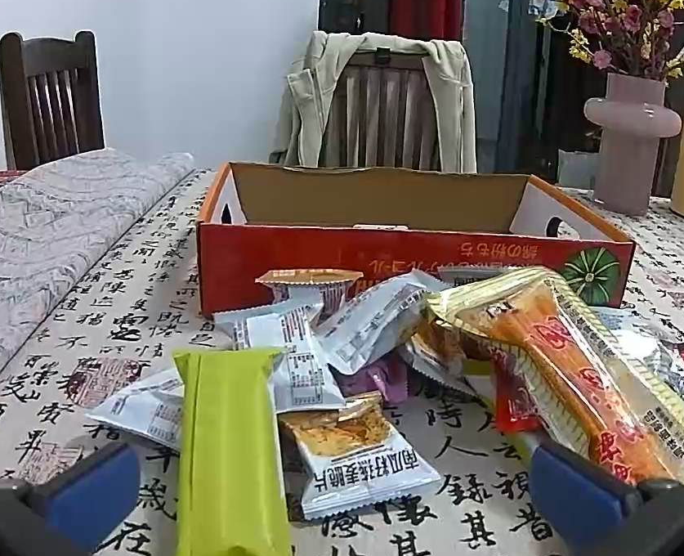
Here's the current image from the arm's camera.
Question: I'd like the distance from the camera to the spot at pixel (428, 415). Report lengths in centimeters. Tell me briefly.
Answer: Somewhere near 33.1 cm.

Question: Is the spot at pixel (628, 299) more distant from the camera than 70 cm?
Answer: no

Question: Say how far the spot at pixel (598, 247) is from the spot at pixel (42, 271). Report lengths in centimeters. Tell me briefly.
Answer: 43.3 cm

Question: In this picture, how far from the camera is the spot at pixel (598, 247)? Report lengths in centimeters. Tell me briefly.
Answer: The spot at pixel (598, 247) sits about 42.7 cm away.

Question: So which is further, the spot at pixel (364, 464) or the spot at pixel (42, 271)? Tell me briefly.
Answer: I'd go with the spot at pixel (42, 271).

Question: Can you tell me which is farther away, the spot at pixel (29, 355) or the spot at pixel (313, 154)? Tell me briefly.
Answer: I'd go with the spot at pixel (313, 154).

